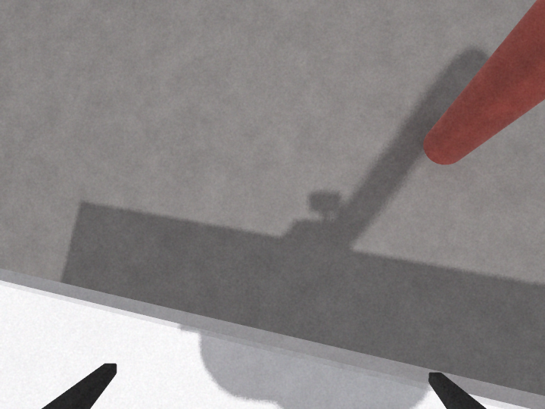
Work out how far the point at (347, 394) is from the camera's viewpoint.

0.157 metres.

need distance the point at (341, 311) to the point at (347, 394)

0.616 metres.

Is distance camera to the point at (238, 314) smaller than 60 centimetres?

No.

